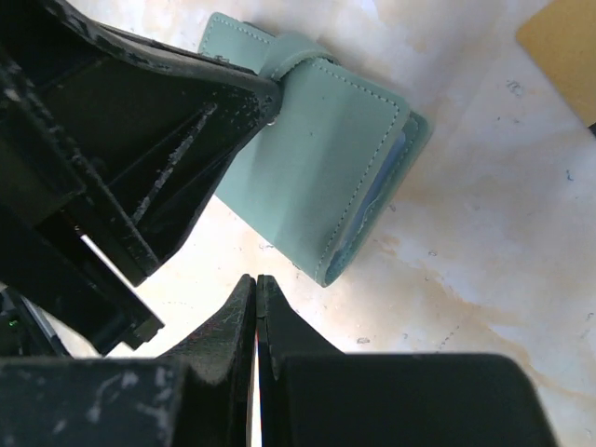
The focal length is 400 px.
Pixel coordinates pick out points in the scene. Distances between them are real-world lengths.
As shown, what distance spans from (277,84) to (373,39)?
41mm

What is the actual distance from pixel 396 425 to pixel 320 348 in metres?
0.051

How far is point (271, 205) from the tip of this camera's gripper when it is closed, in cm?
3.4

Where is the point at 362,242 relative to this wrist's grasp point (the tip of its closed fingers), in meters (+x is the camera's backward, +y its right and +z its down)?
(-0.017, 0.040, -0.014)

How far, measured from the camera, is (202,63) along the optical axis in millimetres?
115

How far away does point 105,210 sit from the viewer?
0.299ft

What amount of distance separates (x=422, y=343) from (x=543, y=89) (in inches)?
3.76

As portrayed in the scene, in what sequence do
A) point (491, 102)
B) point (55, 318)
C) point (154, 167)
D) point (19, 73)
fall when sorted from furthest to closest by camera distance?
point (491, 102) > point (154, 167) > point (55, 318) > point (19, 73)

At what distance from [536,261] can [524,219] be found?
0.014 meters

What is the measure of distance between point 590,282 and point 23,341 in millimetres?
470

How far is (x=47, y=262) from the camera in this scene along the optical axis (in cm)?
7.2

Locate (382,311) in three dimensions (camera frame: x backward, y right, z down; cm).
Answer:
(-16.6, 3.4, 3.6)

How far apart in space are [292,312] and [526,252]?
0.264 feet

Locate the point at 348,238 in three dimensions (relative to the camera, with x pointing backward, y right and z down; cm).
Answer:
(-15.4, 1.9, 0.6)

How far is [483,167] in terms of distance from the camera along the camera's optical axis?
13.7cm

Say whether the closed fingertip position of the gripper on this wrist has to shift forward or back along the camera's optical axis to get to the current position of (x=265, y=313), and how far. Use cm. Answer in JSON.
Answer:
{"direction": "back", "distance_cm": 4.5}

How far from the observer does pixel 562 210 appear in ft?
0.412

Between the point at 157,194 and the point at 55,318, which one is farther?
the point at 157,194

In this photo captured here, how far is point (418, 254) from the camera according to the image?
15.4 cm

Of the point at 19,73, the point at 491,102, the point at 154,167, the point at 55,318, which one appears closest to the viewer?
the point at 19,73

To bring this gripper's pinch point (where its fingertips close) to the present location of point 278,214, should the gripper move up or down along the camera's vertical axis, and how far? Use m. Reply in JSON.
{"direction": "up", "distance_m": 0.025}

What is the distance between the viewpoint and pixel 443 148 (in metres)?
0.143

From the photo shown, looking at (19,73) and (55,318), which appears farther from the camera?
(55,318)

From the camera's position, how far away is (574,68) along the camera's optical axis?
119mm

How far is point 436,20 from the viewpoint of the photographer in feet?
0.456

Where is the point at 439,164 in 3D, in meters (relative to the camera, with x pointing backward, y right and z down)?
(-0.145, 0.049, -0.021)

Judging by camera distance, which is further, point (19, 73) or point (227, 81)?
point (227, 81)
